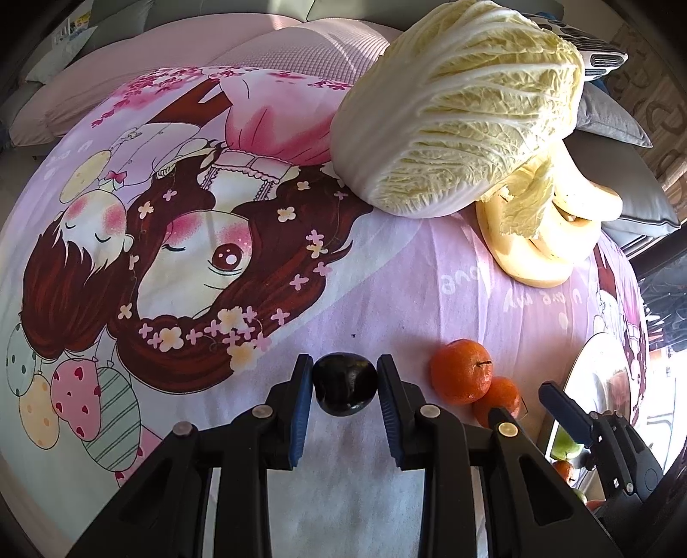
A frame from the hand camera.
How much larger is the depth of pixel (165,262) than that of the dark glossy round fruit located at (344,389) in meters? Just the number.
0.042
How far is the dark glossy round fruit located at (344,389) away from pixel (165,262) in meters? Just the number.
0.140
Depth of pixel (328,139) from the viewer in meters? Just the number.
0.209
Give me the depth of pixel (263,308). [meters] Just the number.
0.150
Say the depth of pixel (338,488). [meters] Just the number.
0.124
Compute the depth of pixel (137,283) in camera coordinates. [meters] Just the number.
0.138
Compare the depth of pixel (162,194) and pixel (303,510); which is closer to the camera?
pixel (303,510)
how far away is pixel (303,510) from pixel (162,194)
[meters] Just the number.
0.235
